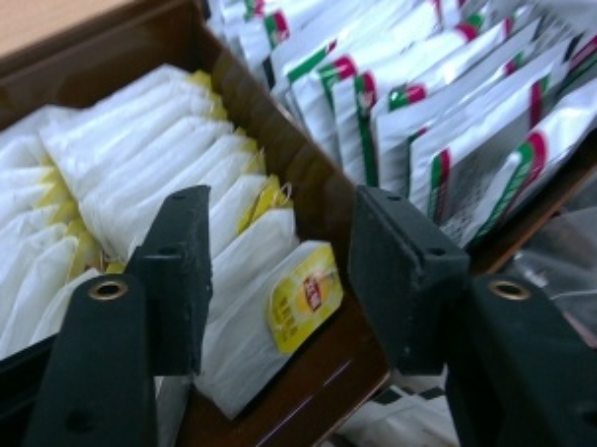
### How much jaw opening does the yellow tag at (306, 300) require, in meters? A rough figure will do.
about 0.03 m

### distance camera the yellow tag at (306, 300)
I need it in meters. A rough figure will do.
about 0.14 m

